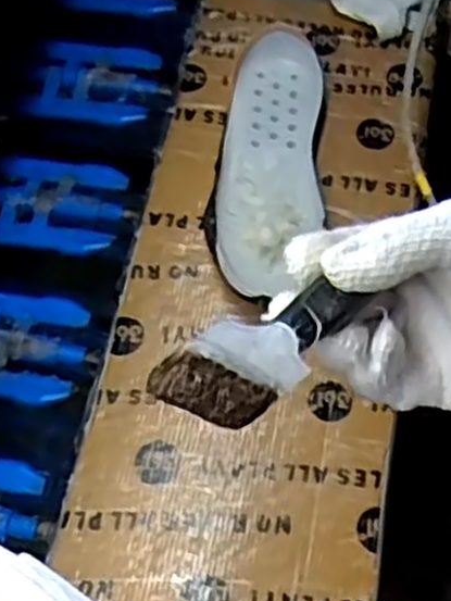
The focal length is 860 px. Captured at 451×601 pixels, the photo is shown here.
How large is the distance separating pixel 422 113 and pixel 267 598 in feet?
1.39

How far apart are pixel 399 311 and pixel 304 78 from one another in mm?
418

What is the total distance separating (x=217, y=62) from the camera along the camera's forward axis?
773 millimetres

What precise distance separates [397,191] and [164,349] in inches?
9.45

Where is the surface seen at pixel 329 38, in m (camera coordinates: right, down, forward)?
(0.095, -0.240, 0.773)

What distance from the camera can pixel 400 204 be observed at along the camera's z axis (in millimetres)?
731

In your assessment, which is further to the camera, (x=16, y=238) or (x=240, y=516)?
(x=16, y=238)

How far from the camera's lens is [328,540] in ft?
2.06

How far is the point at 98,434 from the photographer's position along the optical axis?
0.66 meters

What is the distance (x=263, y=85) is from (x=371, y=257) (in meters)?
0.45

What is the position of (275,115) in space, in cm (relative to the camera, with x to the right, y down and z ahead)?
(4.3, -15.9, 73.2)

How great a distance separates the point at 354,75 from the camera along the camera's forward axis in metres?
0.76

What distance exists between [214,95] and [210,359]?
1.668 ft

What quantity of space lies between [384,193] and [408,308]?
378 millimetres

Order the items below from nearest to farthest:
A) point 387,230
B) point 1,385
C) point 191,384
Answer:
point 191,384
point 387,230
point 1,385

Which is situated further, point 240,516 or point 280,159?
point 280,159

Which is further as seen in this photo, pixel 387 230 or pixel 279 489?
pixel 279 489

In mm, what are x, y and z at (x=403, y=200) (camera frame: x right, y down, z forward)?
(154, -86, 732)

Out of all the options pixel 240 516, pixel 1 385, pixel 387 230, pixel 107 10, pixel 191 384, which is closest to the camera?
pixel 191 384

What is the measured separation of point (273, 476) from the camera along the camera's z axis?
2.110 ft

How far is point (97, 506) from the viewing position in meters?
0.64

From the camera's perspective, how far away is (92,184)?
30.76 inches

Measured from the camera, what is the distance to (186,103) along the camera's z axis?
0.77 m
